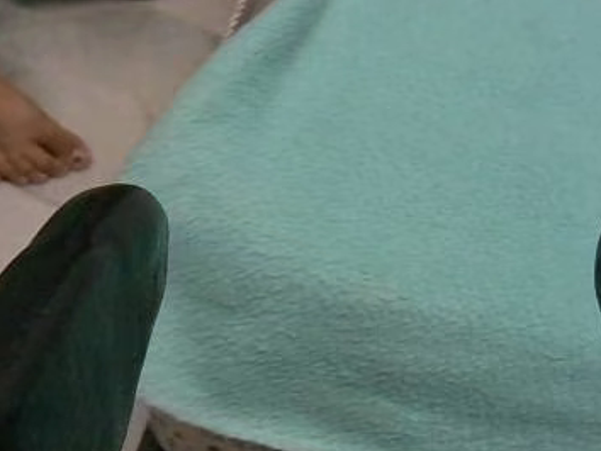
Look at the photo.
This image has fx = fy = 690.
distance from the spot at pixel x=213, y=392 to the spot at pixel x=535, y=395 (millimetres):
98
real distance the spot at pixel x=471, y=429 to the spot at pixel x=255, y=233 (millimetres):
89
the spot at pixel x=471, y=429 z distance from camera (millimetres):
211
